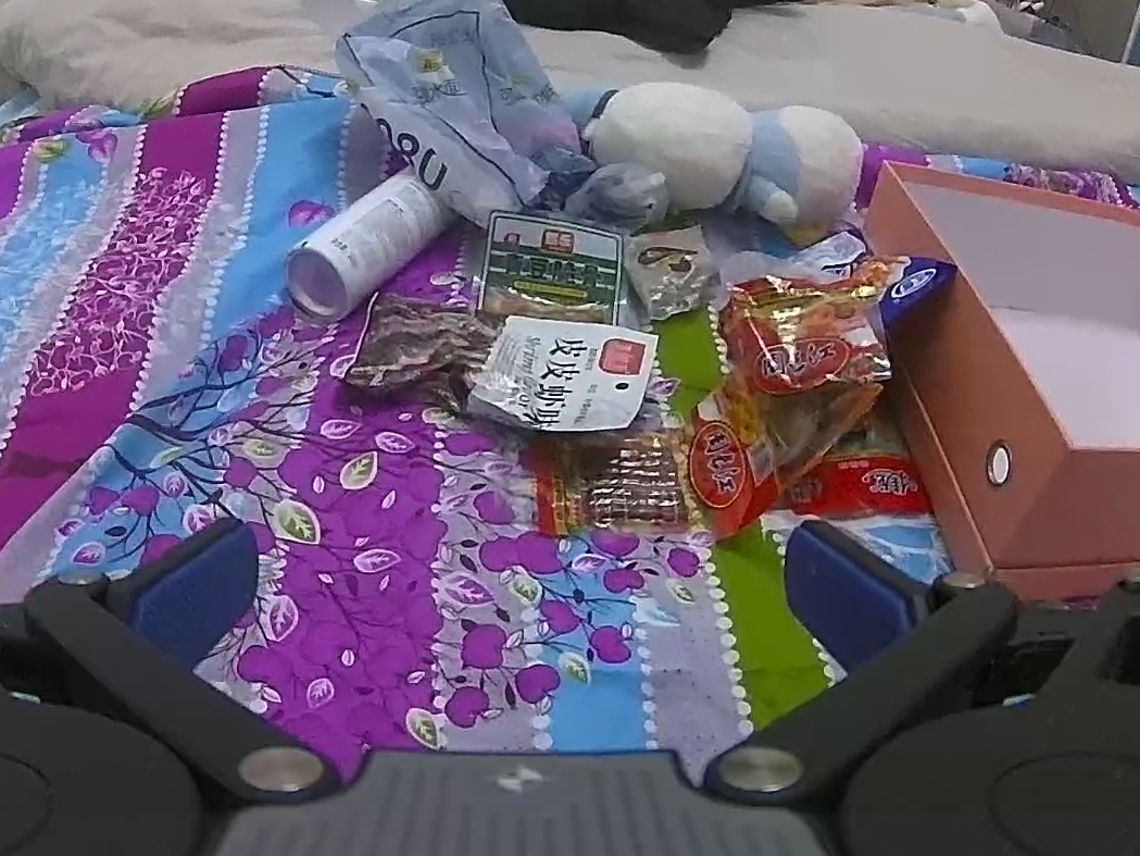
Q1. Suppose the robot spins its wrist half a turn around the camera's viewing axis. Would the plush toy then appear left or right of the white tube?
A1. Left

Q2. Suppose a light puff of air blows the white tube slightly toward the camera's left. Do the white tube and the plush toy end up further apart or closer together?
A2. Further apart

